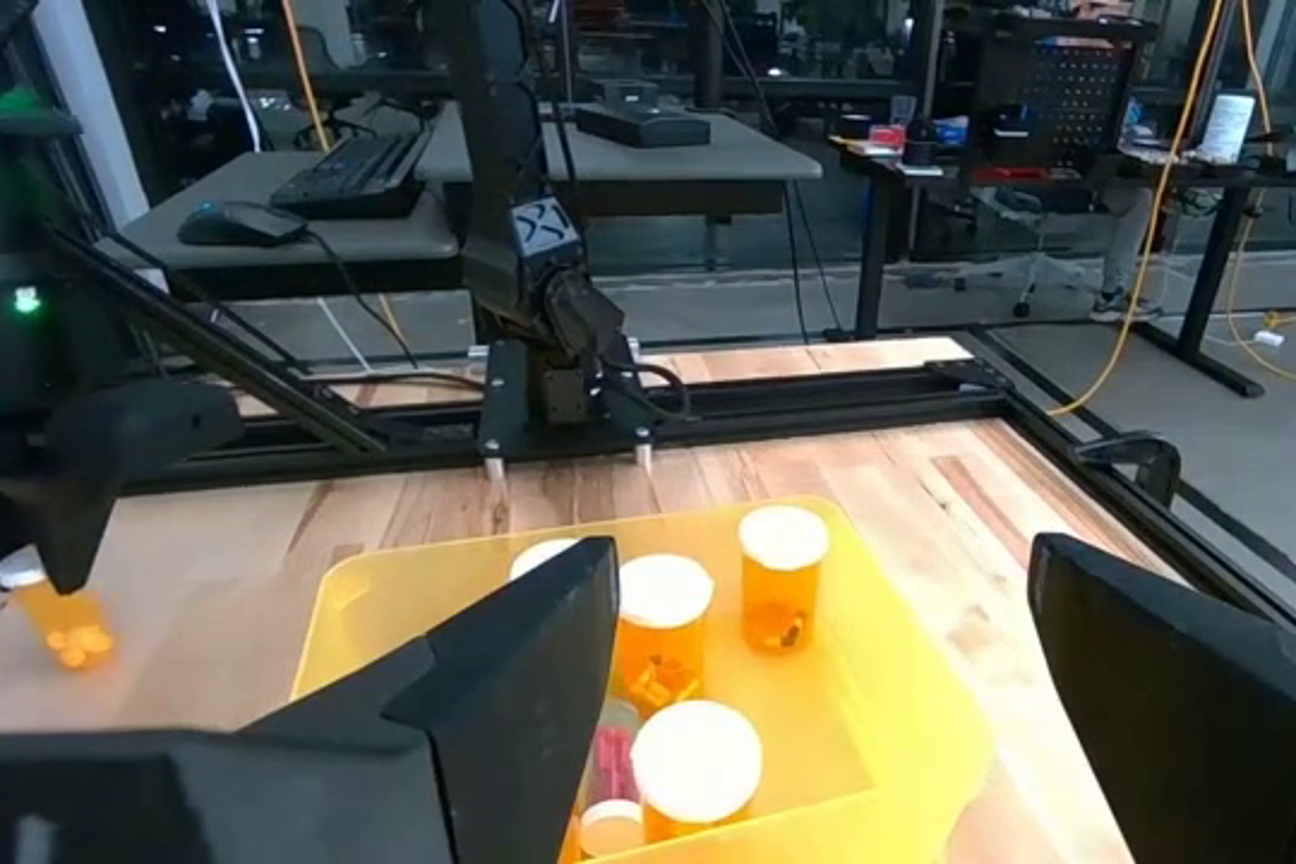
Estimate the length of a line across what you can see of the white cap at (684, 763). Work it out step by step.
Actual size ≈ 4.3 cm
Edge pixels: (634, 763), (762, 763)
Apparent size = 762 − 634 = 128 px
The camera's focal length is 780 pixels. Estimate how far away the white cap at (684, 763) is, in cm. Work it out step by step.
Depth = focal length × actual size / apparent size = 780 × 4.3 / 128 = 26.2 cm
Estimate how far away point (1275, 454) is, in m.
2.310
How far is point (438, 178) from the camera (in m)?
0.811
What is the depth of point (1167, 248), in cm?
365.5
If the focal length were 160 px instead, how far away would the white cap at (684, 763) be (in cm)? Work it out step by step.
Depth = focal length × actual size / apparent size = 160 × 4.3 / 128 = 5.4 cm
